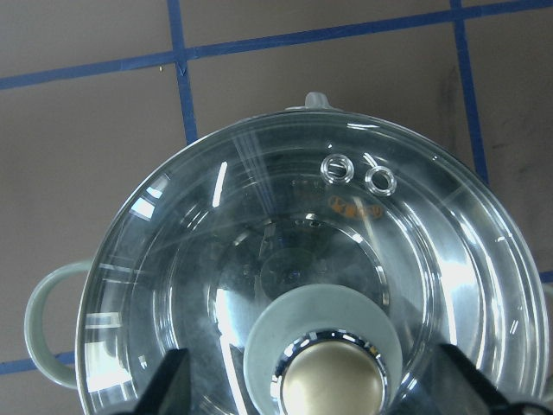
Operator: What's the fingertip-to-target distance if the target is the knob located at column 333, row 384? A rough figure will do. Use a full sentence.
Robot: The gap from the gripper tips to the knob located at column 333, row 384 is around 2 centimetres.
